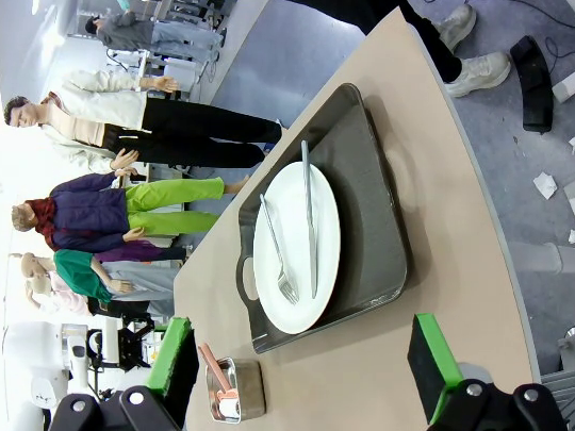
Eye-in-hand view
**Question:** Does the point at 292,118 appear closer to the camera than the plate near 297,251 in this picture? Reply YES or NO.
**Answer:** NO

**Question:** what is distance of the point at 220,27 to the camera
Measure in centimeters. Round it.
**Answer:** Around 433 cm.

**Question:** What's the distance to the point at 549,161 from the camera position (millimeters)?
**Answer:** Looks like 1045 mm.

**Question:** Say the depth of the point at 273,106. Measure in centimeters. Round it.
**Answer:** That's 279 cm.

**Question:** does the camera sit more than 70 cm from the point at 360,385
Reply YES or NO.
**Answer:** NO

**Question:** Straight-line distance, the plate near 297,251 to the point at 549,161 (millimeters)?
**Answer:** Around 986 mm.

